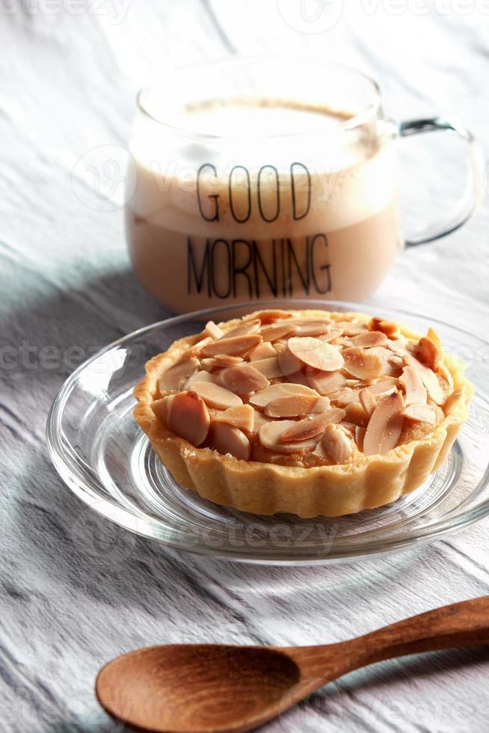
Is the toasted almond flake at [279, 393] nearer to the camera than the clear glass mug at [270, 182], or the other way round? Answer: toasted almond flake
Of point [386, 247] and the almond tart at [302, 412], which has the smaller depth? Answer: almond tart at [302, 412]
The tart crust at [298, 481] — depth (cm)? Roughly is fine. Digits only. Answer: 44
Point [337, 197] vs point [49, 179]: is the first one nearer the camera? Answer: Yes
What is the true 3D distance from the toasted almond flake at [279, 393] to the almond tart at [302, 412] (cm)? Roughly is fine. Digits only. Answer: 1
